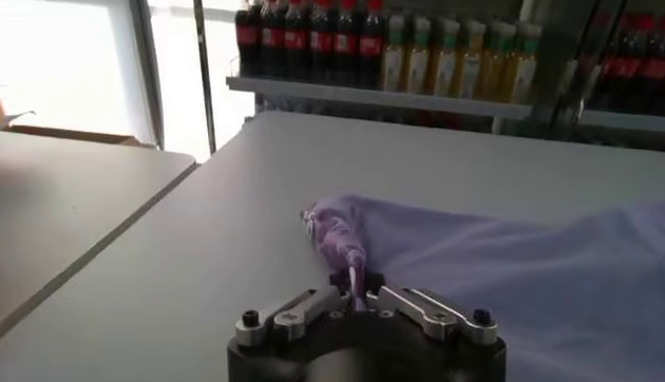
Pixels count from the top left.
- I'd like the distance from the camera to pixel [512, 121]. Reply in plain English.
- The distance from the camera to pixel [512, 121] is 1054 millimeters.
- How far from the camera would you say pixel [127, 14] is? Reply in plain English.
- The distance from the camera to pixel [127, 14] comes out to 1648 millimeters.
- Which lies at the greater depth: pixel [41, 96] or pixel [244, 63]? Reply in plain English.
- Comparing pixel [244, 63] and pixel [41, 96], the more distant object is pixel [41, 96].
- Estimate the real-world distance between pixel [573, 77] and pixel [127, 14]. Reply in plain English.
- The estimated distance from pixel [127, 14] to pixel [573, 77] is 1854 millimeters.
- Measured from the camera, is pixel [115, 58] farther than pixel [573, 77]? Yes or no?
- Yes
- If you stretched a string from pixel [490, 73] straight to pixel [512, 121], how long would it be? Reply in plain English.
- The Euclidean distance from pixel [490, 73] to pixel [512, 121] measures 183 millimeters.
- Estimate the distance that separates pixel [115, 58] and pixel [41, 96]. Reply in plain English.
- The vector from pixel [115, 58] to pixel [41, 96] has a length of 573 millimeters.
